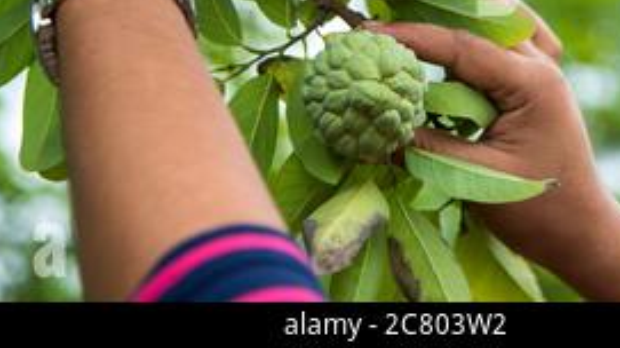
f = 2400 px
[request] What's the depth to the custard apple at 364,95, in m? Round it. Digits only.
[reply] 1.2
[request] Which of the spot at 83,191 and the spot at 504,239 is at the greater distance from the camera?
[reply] spot at 504,239
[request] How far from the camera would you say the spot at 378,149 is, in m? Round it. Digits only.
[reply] 1.2
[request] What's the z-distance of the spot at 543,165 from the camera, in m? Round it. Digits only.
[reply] 1.3
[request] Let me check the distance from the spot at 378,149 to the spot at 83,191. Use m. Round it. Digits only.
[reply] 0.3
